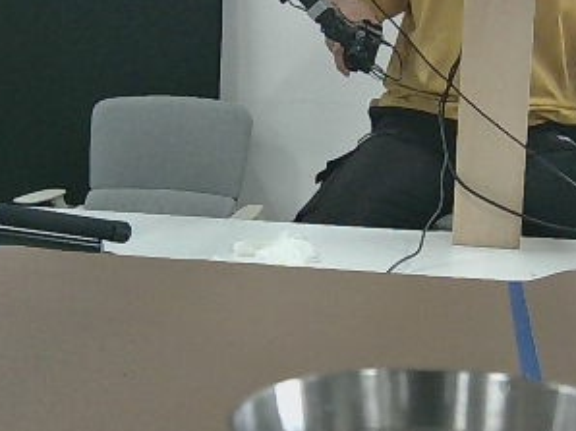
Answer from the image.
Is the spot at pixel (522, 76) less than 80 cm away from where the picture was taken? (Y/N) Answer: N
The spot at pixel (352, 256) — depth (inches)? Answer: Estimated at 45.9 in.
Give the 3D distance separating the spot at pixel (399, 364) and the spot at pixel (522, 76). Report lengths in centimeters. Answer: Roughly 81.4 cm.
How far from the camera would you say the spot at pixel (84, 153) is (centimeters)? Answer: Depth: 252.9 cm.
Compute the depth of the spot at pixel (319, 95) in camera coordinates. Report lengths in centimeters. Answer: 253.7 cm from the camera.
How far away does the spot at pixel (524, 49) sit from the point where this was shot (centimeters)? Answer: It's roughly 118.7 cm from the lens.
